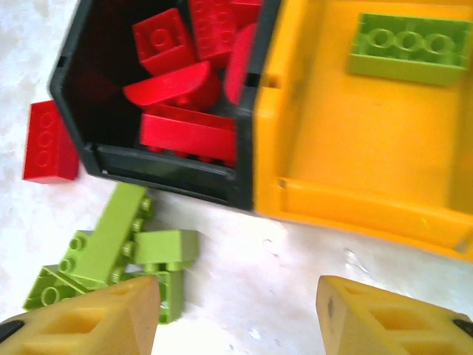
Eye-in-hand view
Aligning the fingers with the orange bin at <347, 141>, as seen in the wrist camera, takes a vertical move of 1.2 cm up.
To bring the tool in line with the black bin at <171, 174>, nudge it left.
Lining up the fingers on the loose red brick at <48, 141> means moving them 14.9 cm left and 0.1 cm up.
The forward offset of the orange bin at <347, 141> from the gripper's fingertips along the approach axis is 11.7 cm.
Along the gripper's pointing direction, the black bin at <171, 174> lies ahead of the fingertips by 9.5 cm.
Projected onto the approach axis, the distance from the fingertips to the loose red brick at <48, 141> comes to 15.0 cm.
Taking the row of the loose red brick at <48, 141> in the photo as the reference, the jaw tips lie below it.
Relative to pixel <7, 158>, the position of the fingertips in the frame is lower.
